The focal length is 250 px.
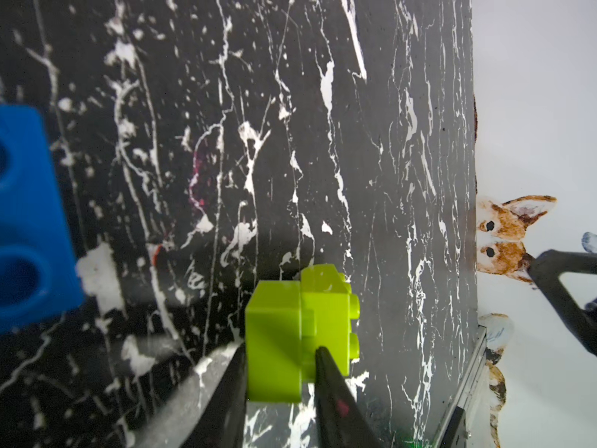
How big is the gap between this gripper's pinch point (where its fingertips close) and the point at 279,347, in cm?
1.5

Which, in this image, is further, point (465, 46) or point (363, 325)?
point (465, 46)

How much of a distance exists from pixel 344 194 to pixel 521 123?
1.518 ft

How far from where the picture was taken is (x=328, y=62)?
14.6cm

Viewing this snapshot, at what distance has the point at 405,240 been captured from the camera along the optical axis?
0.23m

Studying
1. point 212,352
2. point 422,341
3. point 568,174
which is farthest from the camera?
point 568,174

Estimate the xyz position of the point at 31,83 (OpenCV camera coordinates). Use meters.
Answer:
(-0.070, -0.034, 0.060)

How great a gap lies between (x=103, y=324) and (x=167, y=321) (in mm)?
19

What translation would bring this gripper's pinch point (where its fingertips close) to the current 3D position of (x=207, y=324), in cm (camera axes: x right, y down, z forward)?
(-3.0, -1.2, 0.2)

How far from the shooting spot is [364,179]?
17.8 cm

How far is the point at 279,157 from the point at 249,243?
1.64 inches

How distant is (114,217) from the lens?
0.07 metres

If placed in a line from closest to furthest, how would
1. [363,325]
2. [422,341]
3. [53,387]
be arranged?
[53,387], [363,325], [422,341]

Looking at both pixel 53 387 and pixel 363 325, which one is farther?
pixel 363 325

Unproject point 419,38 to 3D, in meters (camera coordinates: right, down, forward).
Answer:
(0.114, -0.165, 0.242)

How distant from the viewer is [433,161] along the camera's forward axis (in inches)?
10.97

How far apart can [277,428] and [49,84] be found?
0.514 feet

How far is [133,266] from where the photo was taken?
0.08 meters

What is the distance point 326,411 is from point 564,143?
555 millimetres

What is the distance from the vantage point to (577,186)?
16.36 inches

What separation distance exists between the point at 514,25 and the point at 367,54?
0.43 meters

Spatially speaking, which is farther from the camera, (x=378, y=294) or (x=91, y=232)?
(x=378, y=294)

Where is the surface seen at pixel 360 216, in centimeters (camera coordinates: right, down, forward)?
(4.2, -0.5, 17.6)

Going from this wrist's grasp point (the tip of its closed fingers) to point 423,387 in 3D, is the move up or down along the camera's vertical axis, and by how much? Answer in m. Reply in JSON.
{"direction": "down", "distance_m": 0.113}

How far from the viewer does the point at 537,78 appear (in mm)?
420

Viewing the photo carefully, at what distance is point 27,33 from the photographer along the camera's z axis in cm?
5.9

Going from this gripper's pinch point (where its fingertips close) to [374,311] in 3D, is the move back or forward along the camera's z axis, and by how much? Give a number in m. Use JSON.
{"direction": "forward", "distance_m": 0.097}
